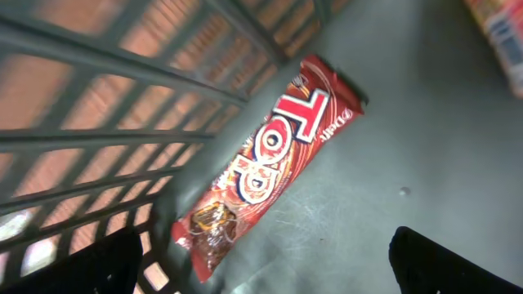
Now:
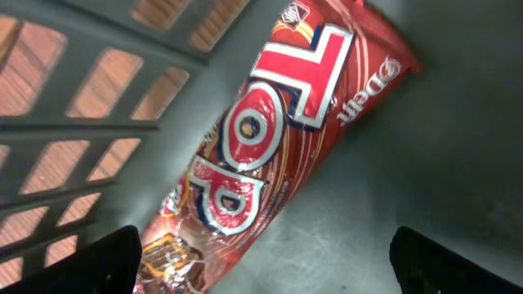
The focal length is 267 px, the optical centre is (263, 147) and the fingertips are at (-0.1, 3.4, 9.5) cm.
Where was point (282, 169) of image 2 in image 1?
[288, 164]
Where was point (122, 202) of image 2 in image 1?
[181, 184]
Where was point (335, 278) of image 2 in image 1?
[316, 233]
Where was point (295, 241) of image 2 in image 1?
[292, 210]
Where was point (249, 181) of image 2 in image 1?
[269, 171]
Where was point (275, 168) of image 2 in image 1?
[285, 163]
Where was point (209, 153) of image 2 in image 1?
[247, 153]
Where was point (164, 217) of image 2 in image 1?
[214, 191]
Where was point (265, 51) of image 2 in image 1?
[282, 99]
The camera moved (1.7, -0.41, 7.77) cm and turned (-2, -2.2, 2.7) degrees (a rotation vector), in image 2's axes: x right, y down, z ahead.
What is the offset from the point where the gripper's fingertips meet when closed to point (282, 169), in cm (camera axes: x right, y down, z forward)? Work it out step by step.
In image 1: (288, 164)
Lens distortion: small
Corrected for the turn = (288, 164) rotated by (2, 2.2, -2.7) degrees = (299, 153)
Disparity in x = 299 - 282 = 17 px
Pixels from centre = 299 - 263 = 36 px
Depth = (focal length × move right - pixels from centre × move ahead) / disparity = (267 × 1.7 - 36 × 7.77) / 17 = (453.9 - 279.72) / 17 = 174.18 / 17 = 10.2 cm
Right of the camera = (x - centre x) × depth / focal length = (282 - 263) × 10.2 / 267 = 0.7 cm
Down from the camera = (y - centre y) × depth / focal length = (169 - 147) × 10.2 / 267 = 0.8 cm
From the fingertips = (right, down, depth) - fingertips = (0.7, 0.8, 10.2) - (-0.1, 3.4, 9.5) = (0.8, -2.6, 0.7) cm
Between the fingers? no
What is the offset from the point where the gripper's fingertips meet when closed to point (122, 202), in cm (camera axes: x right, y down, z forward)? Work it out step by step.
In image 1: (181, 184)
Lens distortion: small
Corrected for the turn = (181, 184) rotated by (2, 2.2, -2.7) degrees = (194, 178)
Disparity in x = 194 - 122 = 72 px
Pixels from centre = 194 - 263 = -69 px
Depth = (focal length × move right - pixels from centre × move ahead) / disparity = (267 × 1.7 - (-69) × 7.77) / 72 = (453.9 - (-536.13)) / 72 = 990.03 / 72 = 13.8 cm
Right of the camera = (x - centre x) × depth / focal length = (122 - 263) × 13.8 / 267 = -7.3 cm
Down from the camera = (y - centre y) × depth / focal length = (202 - 147) × 13.8 / 267 = 2.8 cm
From the fingertips = (right, down, depth) - fingertips = (-7.3, 2.8, 13.8) - (-0.1, 3.4, 9.5) = (-7.2, -0.6, 4.3) cm
Between the fingers? no
